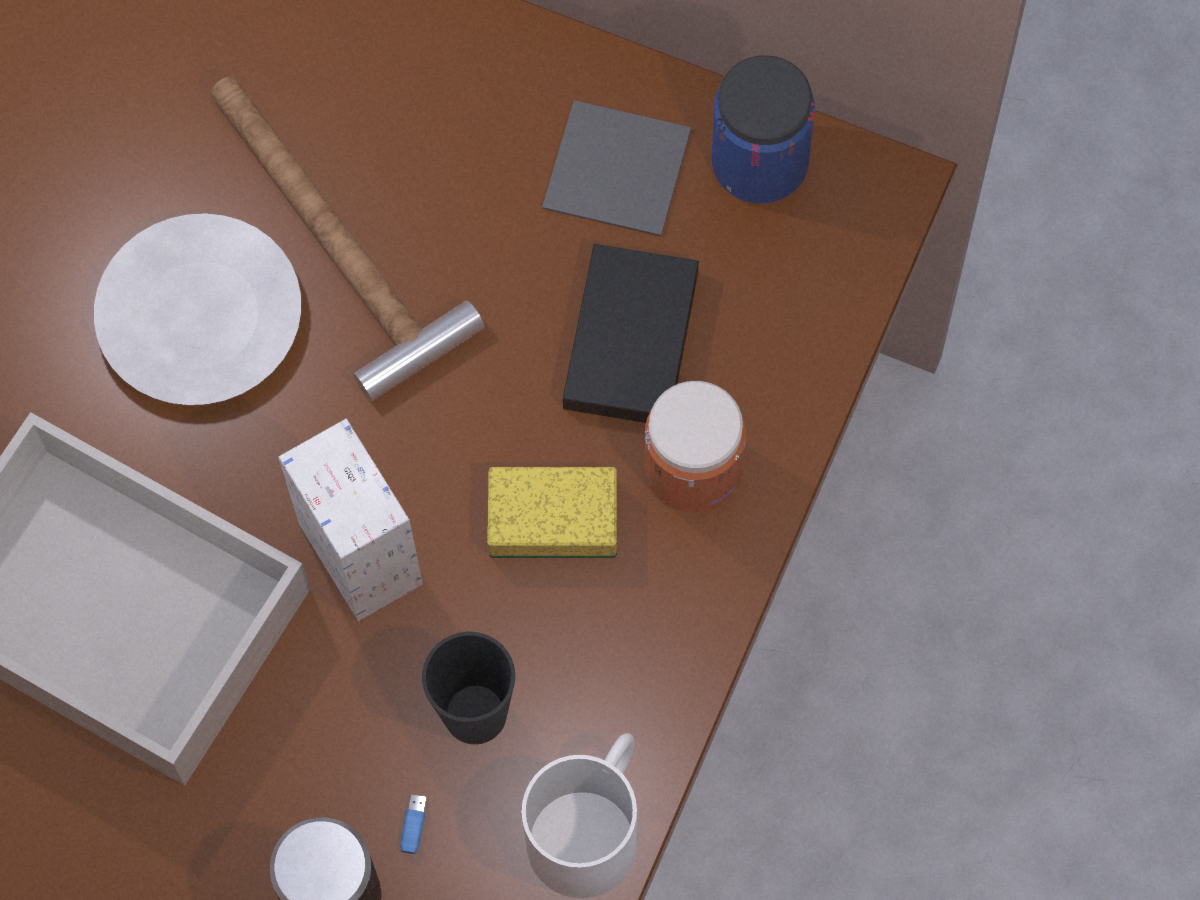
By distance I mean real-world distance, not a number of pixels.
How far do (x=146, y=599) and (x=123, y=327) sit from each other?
23.1cm

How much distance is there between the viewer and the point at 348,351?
255.6 centimetres

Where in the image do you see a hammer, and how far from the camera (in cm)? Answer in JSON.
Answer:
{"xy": [349, 256], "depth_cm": 255.8}

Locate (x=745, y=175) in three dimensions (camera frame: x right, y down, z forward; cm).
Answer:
(11.8, -22.2, 254.7)

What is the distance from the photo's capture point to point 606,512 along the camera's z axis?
8.102 feet

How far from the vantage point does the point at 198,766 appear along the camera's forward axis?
7.994 feet

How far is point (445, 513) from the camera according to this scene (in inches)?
98.69

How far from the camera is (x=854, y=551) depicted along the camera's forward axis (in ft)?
10.314

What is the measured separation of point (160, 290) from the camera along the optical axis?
2.573 meters

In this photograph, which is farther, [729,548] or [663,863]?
[663,863]

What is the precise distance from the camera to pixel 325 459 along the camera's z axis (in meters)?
2.357

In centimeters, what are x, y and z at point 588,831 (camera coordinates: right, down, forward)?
(-0.9, 29.2, 241.1)

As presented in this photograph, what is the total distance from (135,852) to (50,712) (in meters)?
0.132

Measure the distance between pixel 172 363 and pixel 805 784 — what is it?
0.845 meters

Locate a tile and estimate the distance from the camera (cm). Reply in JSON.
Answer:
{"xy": [617, 168], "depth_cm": 260.6}

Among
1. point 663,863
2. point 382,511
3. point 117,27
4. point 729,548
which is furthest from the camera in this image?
point 663,863

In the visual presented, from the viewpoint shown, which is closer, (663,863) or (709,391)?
(709,391)

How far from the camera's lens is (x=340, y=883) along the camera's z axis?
7.518 ft

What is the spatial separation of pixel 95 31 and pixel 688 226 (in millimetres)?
531
